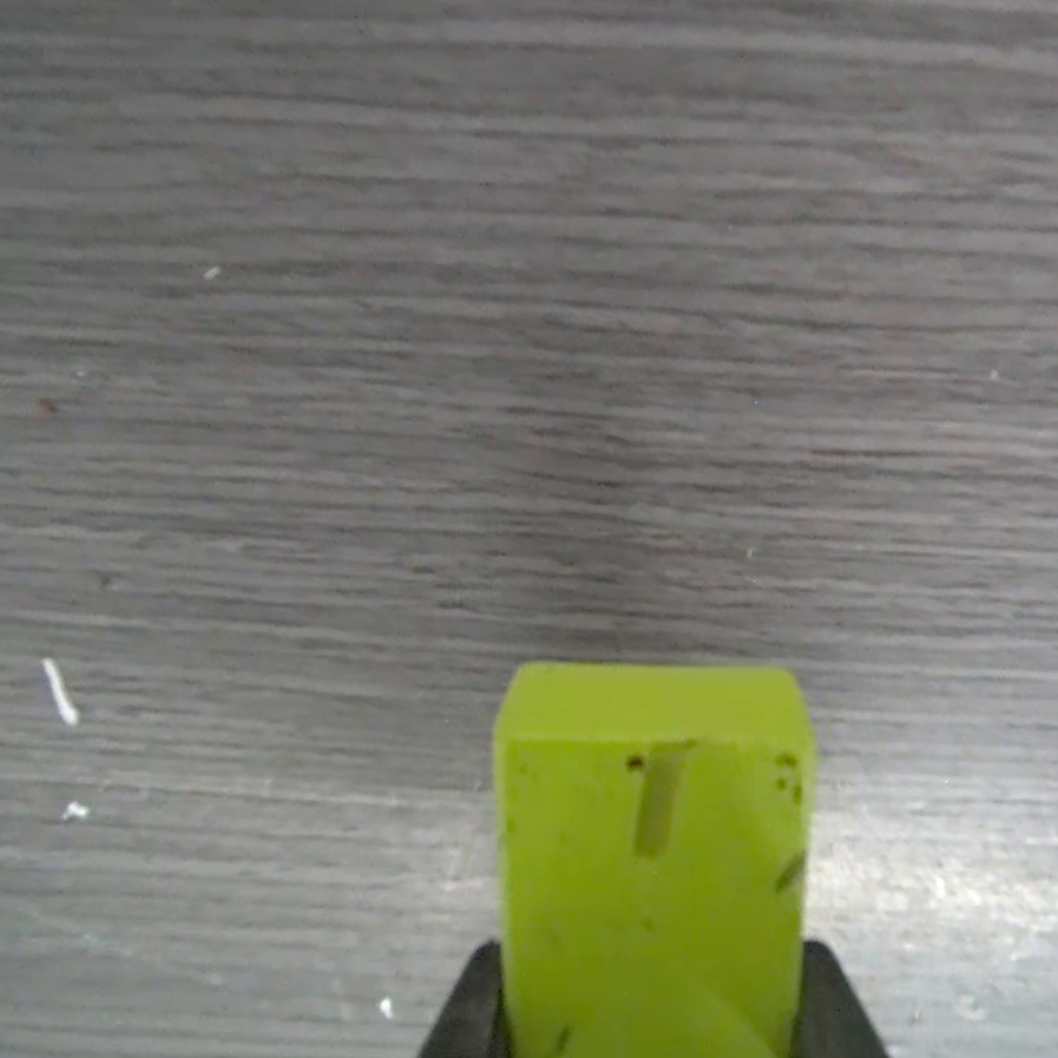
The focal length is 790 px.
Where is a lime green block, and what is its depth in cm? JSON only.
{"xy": [657, 768], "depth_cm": 6.9}
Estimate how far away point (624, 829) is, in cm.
7.1
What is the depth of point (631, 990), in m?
0.07
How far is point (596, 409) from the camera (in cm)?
10.5
